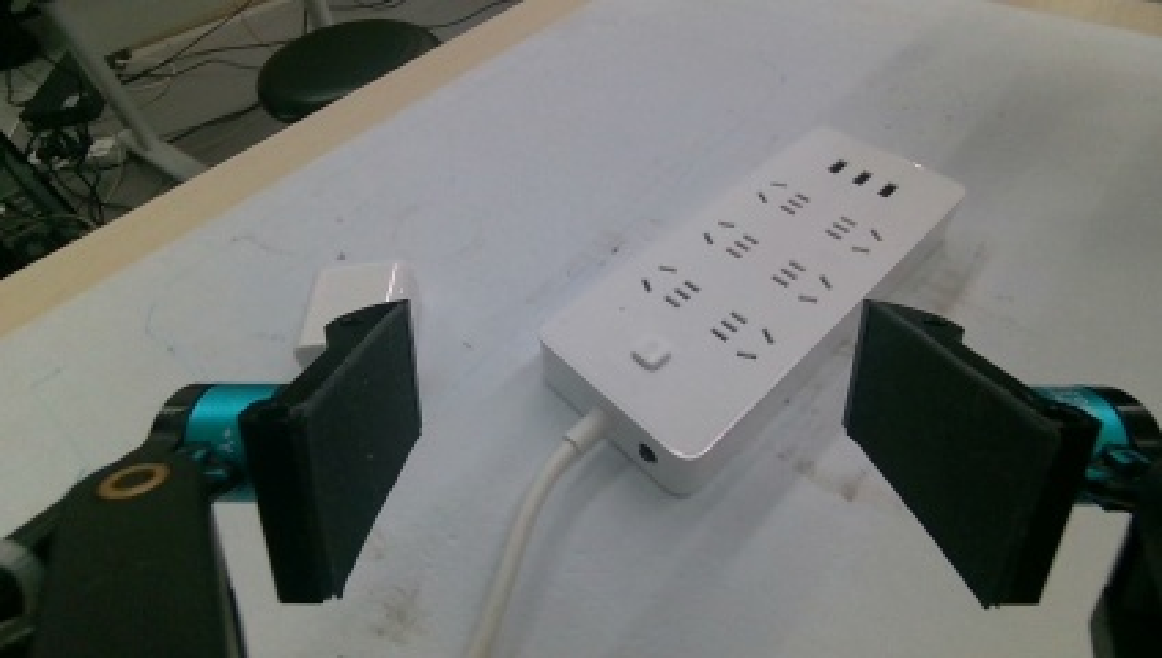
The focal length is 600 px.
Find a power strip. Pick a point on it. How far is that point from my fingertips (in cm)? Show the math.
Where the fingertips would meet: pixel (635, 362), depth: about 11.2 cm
Power strip: pixel (683, 349), depth: about 23.4 cm
Ahead = object depth - fingertip depth = 23.4 - 11.2 = 12.2 cm
Right of the fingertips: about 3.1 cm
Down from the fingertips: about 0.2 cm
Straight-line distance = sqrt(ahead^2 + right^2 + down^2) = sqrt(12.2^2 + 3.1^2 + 0.2^2) = 12.6 cm
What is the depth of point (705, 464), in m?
0.214
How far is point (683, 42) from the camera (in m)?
0.477
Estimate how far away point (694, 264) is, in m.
0.265
